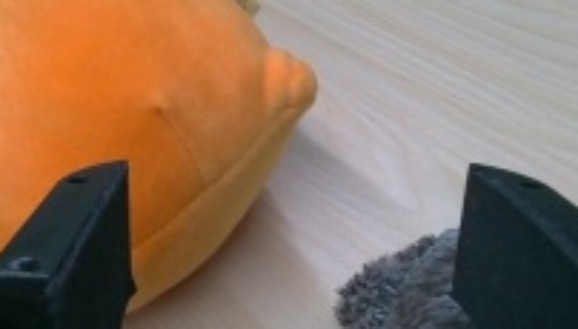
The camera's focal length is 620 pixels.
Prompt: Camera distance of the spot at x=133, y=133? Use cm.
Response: Around 15.3 centimeters.

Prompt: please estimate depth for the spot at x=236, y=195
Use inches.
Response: 7.1 inches or so.

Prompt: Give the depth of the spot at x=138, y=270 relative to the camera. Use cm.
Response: It's roughly 16.1 centimeters from the lens.

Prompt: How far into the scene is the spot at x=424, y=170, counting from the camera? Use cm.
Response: That's 23.8 centimeters.

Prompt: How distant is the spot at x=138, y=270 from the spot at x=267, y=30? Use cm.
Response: Roughly 17.9 centimeters.

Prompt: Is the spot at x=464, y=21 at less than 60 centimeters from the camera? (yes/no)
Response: Yes.

